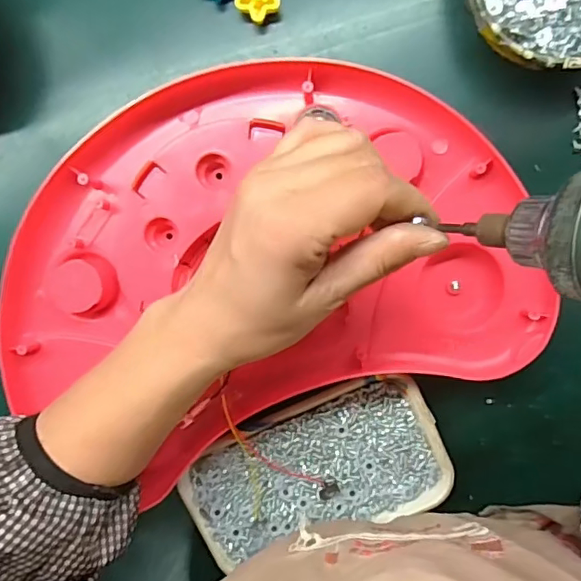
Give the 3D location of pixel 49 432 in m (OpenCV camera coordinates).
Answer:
(-0.115, 0.070, 0.266)

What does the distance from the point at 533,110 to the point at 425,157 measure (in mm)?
91

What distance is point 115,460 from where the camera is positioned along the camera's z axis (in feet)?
0.861

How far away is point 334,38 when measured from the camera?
36.5cm

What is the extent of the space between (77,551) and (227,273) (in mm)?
161

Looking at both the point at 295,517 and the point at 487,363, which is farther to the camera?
the point at 295,517

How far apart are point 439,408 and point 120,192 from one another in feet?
0.852

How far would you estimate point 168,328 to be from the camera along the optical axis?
25.8 cm

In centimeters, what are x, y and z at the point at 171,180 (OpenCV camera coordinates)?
(-7.2, -6.6, 34.5)

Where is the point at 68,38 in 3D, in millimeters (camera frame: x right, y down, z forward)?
(-143, -162, 378)

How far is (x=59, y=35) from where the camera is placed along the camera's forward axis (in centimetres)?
37.8

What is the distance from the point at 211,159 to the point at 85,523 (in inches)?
8.53

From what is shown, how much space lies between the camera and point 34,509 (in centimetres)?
25.2

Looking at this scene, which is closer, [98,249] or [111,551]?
[111,551]

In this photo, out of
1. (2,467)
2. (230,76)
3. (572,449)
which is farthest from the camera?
(572,449)

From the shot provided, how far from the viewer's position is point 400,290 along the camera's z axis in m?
0.341

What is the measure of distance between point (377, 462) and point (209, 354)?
176mm

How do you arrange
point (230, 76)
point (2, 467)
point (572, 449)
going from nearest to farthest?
point (2, 467)
point (230, 76)
point (572, 449)

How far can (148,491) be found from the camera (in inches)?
13.23

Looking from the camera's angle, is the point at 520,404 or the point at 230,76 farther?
the point at 520,404

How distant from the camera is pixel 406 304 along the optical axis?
1.132 feet

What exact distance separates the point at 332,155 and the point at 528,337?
17.9cm

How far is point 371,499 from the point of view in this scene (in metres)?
0.365
